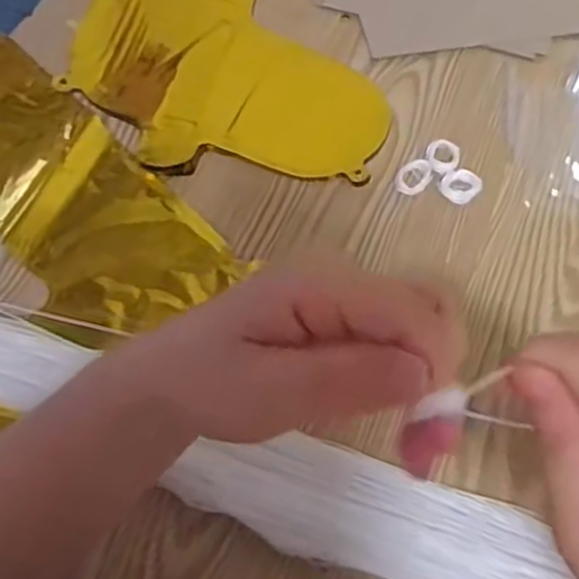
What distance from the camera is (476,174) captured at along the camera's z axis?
51.3 cm

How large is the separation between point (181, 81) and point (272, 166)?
10.1 centimetres

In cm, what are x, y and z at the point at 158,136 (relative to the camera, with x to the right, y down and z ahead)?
(-9.3, -11.2, 52.9)

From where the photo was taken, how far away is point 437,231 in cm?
49.6

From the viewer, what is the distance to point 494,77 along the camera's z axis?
0.551 m

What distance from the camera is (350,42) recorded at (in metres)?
0.575

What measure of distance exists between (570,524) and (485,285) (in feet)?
0.864

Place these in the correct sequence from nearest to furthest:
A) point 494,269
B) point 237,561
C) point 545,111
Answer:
point 237,561
point 494,269
point 545,111

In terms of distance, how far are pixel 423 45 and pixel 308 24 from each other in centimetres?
9.8

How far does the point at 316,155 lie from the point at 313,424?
198 millimetres

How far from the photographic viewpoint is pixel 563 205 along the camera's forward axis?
50.0 cm

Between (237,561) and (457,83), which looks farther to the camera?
(457,83)

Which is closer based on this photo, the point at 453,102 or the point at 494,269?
the point at 494,269

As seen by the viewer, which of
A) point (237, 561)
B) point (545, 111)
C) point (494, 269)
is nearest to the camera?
point (237, 561)

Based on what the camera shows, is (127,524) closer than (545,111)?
Yes

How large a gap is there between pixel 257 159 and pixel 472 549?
0.948 ft

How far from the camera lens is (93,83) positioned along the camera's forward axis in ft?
1.813

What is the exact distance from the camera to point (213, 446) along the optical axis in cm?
42.5

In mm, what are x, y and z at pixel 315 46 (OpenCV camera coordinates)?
(21, -198, 573)

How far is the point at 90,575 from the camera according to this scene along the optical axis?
0.415 m

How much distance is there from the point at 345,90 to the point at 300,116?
4.3 cm

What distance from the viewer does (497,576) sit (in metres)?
0.399

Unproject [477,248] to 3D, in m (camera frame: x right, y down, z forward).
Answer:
(0.129, -0.029, 0.490)
